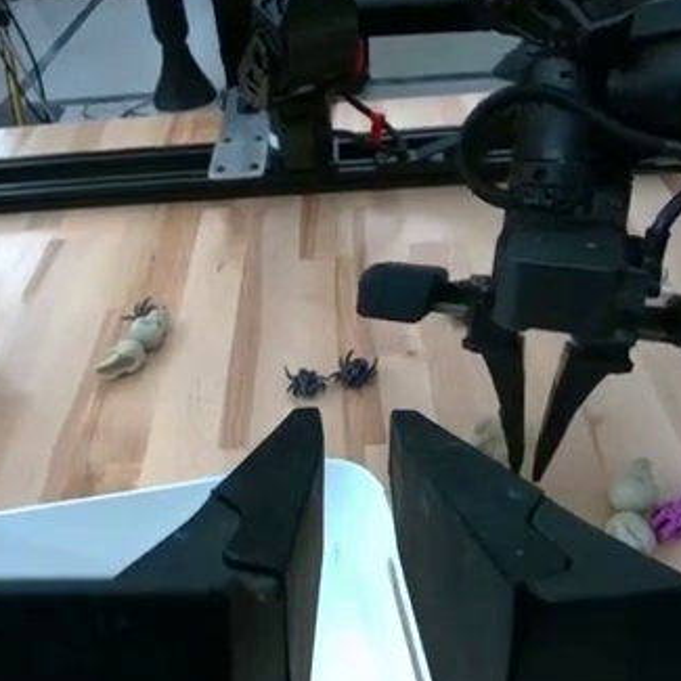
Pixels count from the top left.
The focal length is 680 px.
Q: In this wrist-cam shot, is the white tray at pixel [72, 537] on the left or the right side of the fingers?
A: Left
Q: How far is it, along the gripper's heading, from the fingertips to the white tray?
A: 15.5 centimeters
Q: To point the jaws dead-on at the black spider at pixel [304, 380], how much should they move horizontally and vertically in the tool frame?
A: Left 0.5 centimeters / down 13.0 centimeters
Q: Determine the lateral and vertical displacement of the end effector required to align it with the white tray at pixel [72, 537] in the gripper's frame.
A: Left 11.1 centimeters / down 14.0 centimeters
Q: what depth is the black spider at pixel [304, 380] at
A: 43.9 centimeters
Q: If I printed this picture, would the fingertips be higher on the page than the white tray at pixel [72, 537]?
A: Yes
